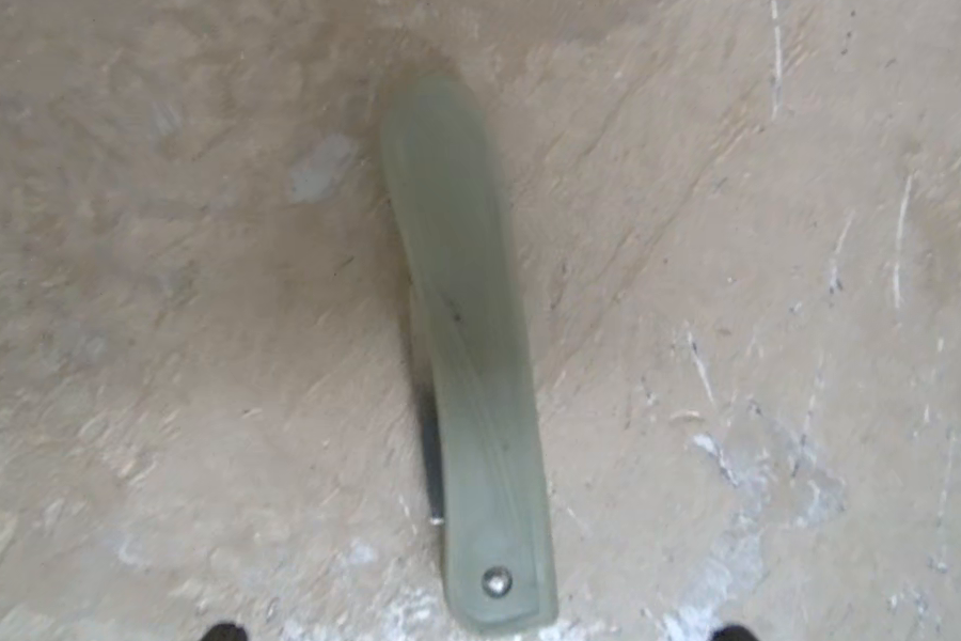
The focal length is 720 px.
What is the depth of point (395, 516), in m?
0.14
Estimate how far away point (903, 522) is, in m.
0.16
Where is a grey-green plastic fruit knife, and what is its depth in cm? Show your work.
Pixel: (437, 162)
Edges: (427, 360), (526, 345)
Size in the image = sqrt((526 - 427)^2 + (360 - 345)^2) = 100 px
Physical size: about 2.0 cm
Depth = focal length * physical size / size in the image = 720 * 2.0 / 100 = 14.4 cm
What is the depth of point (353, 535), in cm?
13.9
